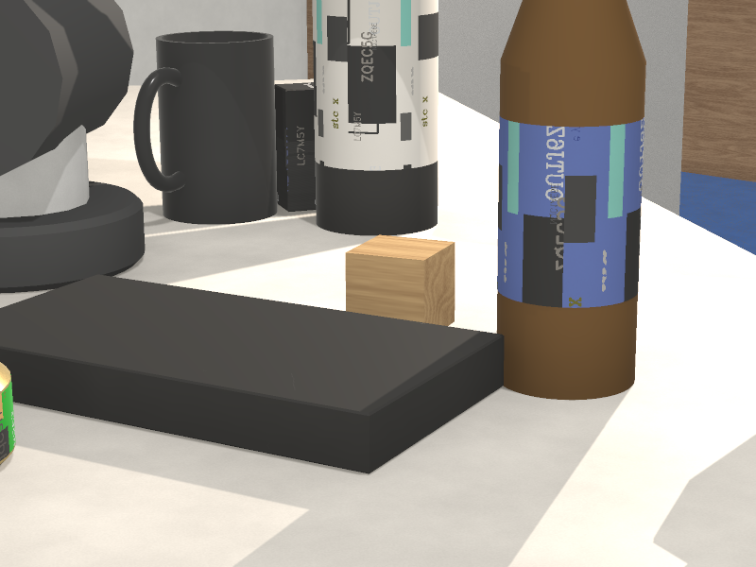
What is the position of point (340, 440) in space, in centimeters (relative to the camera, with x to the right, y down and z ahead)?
(-1.4, 5.8, 59.3)

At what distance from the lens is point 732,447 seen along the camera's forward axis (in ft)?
2.018

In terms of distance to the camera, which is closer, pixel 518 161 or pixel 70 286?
pixel 518 161

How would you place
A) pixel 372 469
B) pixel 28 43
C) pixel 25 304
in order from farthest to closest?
pixel 28 43 > pixel 25 304 > pixel 372 469

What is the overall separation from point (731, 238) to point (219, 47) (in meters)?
3.140

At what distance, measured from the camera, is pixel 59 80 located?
81.5 cm

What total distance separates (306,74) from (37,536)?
5333mm

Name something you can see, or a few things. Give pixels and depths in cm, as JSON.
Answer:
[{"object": "box", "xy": [245, 369], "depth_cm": 63.6}, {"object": "cube", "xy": [403, 279], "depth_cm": 74.7}]

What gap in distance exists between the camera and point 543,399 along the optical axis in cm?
67.1

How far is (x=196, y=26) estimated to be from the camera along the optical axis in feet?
17.655

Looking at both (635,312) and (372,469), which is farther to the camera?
(635,312)

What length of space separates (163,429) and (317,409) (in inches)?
2.93

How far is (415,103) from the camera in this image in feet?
3.128

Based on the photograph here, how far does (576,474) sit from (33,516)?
19.5cm

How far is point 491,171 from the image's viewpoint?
1163mm

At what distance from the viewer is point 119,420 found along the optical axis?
644 mm

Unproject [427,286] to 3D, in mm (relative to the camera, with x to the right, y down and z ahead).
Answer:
(23, 2, 747)

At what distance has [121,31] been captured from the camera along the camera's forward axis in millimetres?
912
